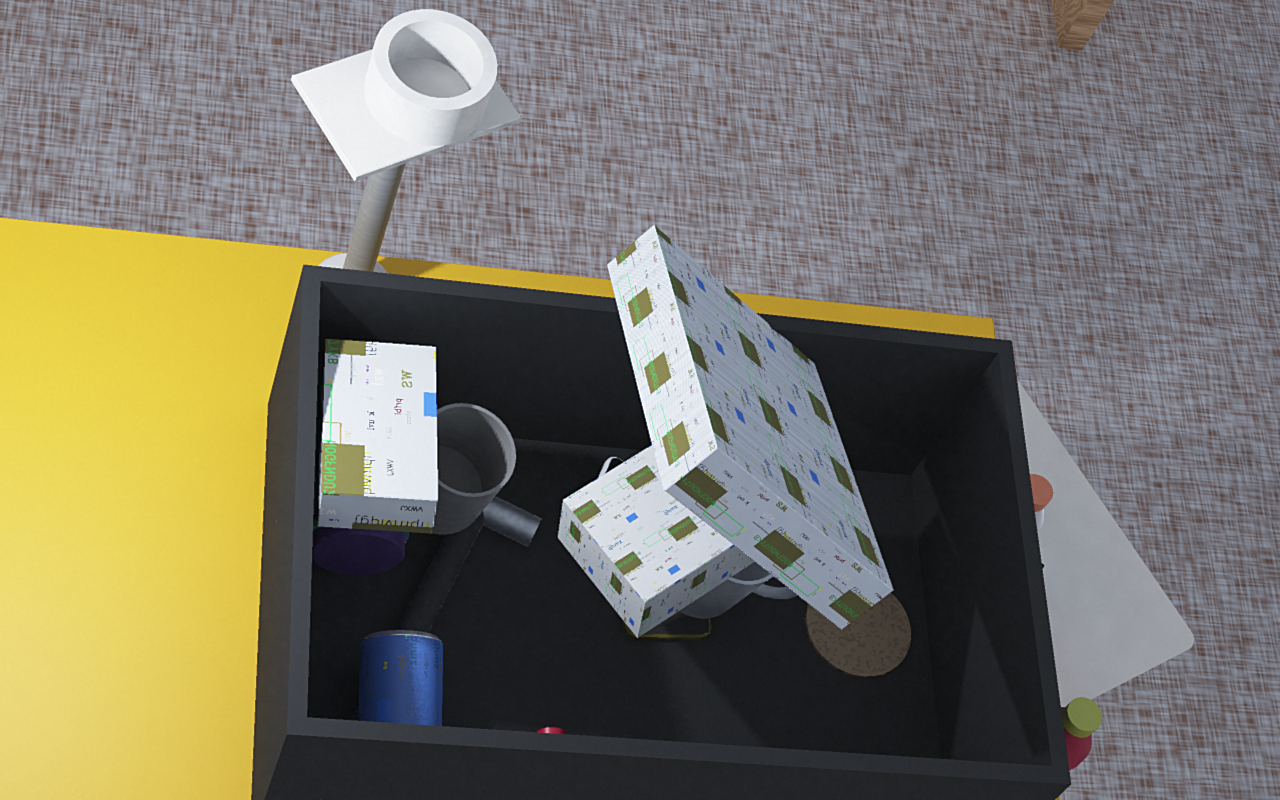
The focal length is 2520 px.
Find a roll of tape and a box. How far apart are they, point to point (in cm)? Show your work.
Roll of tape: at (436, 45), depth: about 202.2 cm
Box: at (745, 430), depth: about 184.5 cm
Offset in the image plane: about 39.0 cm
Depth offset = 202.2 - 184.5 = 17.7 cm
Total distance = sqrt(offset in the image plane^2 + depth offset^2) = sqrt(39.0^2 + 17.7^2) = 42.8 cm
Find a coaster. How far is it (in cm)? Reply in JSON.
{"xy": [862, 639], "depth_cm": 219.5}
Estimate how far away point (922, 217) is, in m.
3.457
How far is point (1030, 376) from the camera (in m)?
3.365
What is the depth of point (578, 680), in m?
2.110
